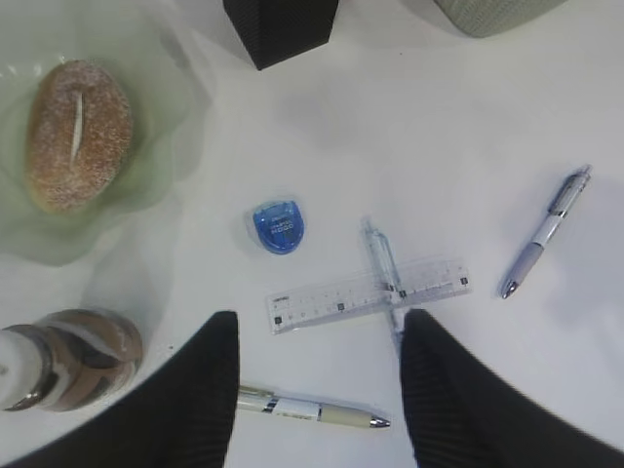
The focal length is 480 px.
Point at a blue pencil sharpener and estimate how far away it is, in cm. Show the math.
Pixel: (278, 219)
Endpoints: (271, 202), (289, 252)
Span in the image = sqrt((289 - 271)**2 + (252 - 202)**2) = 53 px
Actual span ~ 4.2 cm
Depth = focal length * actual span / span in the image = 480 * 4.2 / 53 = 38.0 cm
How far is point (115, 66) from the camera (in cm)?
38.3
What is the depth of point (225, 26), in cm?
42.7
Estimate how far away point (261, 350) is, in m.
0.36
